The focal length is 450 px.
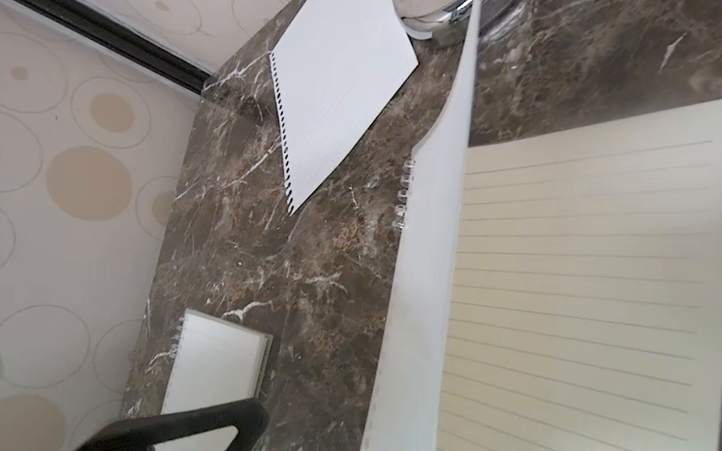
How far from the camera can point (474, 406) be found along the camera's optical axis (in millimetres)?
215

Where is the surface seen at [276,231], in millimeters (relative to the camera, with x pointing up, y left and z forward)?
(-6, 76, 442)

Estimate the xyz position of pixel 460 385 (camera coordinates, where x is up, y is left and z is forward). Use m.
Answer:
(-0.078, -0.053, 0.225)

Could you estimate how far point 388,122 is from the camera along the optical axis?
347 millimetres

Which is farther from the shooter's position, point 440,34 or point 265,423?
point 440,34

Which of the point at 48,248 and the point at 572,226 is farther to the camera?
the point at 48,248

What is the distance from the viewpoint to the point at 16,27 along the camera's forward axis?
721 mm

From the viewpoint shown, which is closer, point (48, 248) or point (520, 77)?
point (520, 77)

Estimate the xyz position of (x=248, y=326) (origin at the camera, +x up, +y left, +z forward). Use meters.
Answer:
(-0.088, 0.101, 0.431)

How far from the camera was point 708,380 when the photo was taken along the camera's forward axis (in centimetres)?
14.1

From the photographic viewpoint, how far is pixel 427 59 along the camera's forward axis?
1.090ft

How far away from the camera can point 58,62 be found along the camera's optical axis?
0.744 meters

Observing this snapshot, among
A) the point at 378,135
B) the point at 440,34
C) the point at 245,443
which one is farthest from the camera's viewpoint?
the point at 378,135

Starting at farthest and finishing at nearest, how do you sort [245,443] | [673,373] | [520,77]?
1. [520,77]
2. [245,443]
3. [673,373]

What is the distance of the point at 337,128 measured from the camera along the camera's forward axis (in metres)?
0.406

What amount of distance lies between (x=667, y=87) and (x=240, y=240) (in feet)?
1.365

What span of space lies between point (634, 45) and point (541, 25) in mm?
63

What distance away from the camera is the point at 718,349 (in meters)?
0.141

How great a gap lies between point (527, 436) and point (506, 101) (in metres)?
0.172

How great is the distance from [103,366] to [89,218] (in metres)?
0.206

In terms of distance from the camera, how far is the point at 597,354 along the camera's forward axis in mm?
174

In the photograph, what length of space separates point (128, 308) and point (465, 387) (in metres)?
0.664

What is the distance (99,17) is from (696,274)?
84.5 cm
